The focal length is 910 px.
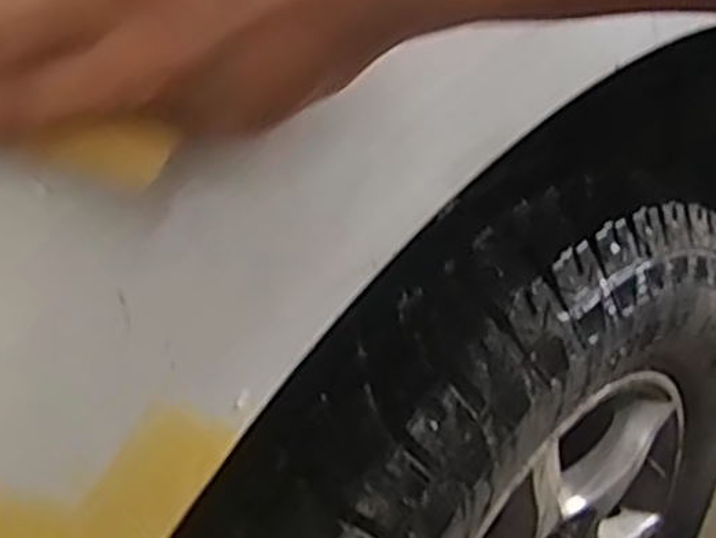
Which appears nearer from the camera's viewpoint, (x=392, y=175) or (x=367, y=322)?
(x=392, y=175)

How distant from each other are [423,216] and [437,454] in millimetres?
180

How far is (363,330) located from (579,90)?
19.4 centimetres

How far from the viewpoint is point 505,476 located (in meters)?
0.544

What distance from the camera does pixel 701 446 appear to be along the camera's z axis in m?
0.908

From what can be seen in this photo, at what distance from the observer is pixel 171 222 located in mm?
320

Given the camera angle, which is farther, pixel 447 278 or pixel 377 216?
pixel 447 278

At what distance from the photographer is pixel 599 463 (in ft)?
2.516

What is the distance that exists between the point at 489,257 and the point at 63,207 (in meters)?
0.310

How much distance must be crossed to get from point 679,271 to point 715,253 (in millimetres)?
80

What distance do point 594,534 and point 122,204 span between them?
2.134 ft

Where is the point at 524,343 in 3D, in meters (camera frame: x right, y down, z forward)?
(0.100, 0.045, 0.540)

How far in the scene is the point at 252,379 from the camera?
36.0 cm

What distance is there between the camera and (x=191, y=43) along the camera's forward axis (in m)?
0.286

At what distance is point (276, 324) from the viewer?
360mm

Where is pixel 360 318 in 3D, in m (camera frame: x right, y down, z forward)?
(0.002, 0.030, 0.549)

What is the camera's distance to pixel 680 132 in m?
0.853

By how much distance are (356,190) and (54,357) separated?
0.122 meters

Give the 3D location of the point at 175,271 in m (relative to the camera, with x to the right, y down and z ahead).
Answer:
(-0.062, 0.001, 0.326)

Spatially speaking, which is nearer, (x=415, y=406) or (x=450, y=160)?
(x=450, y=160)

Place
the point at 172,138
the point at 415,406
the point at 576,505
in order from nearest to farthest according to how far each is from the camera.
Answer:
the point at 172,138 → the point at 415,406 → the point at 576,505

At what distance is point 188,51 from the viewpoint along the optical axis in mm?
287

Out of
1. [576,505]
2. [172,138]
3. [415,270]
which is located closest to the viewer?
[172,138]
